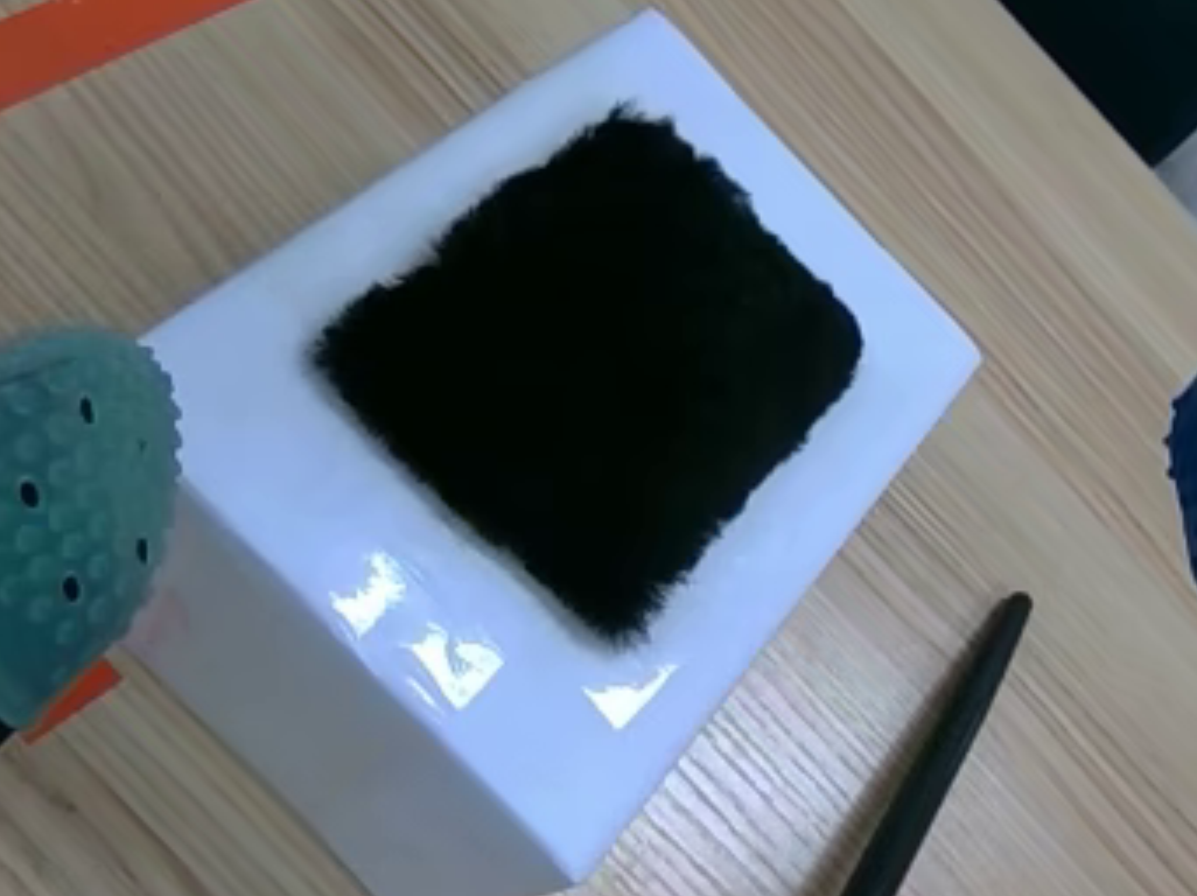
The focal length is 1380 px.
> Width of the box located at 383,666 please. Report lengths in centimetres. Answer in a sentence.
Measured across, the box located at 383,666 comes to 10.8 centimeters.
> longest dimension the box located at 383,666
Report lengths in centimetres. Answer in a sentence.
End to end, the box located at 383,666 spans about 16.6 centimeters.
